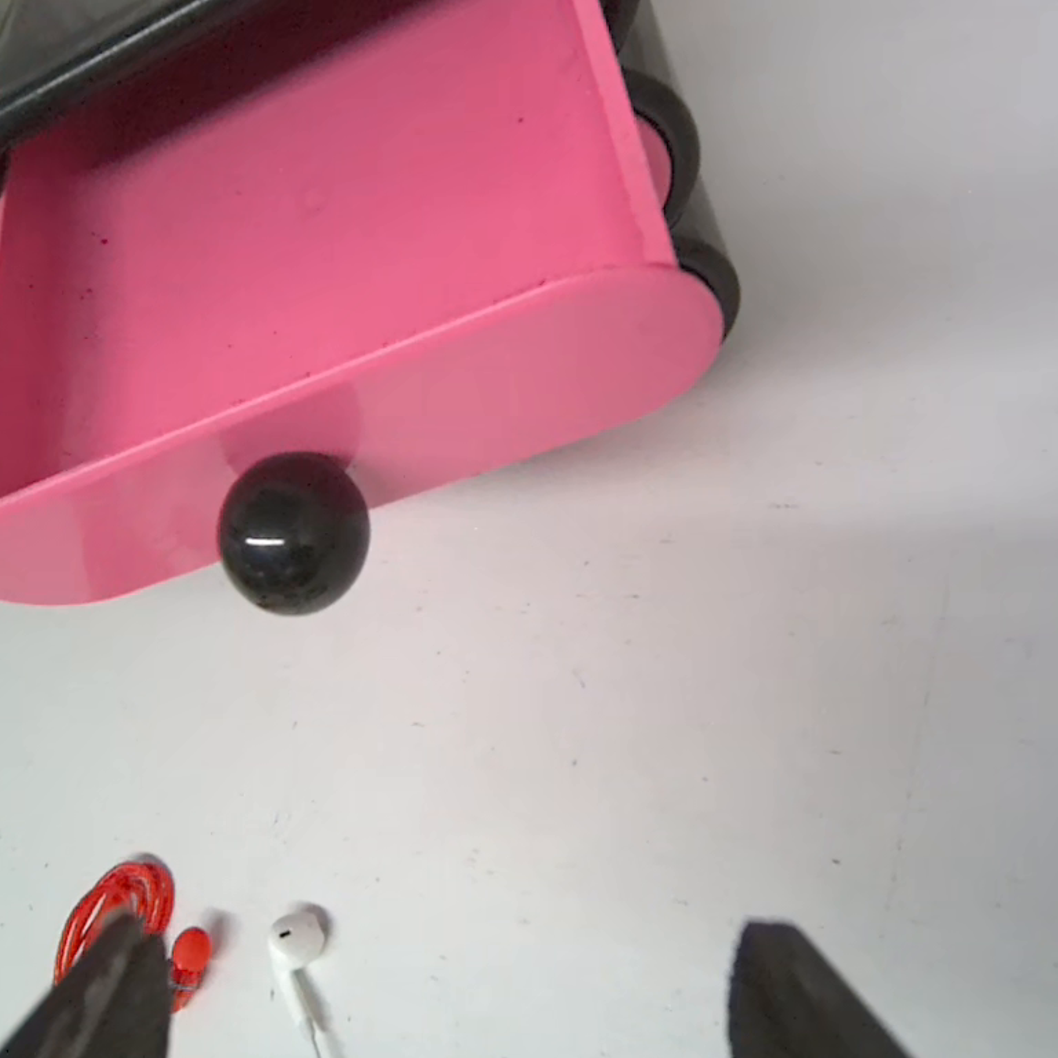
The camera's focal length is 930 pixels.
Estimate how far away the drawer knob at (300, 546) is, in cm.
17.8
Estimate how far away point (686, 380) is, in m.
0.188
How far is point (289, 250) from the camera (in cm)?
24.8
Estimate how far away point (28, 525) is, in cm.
20.6
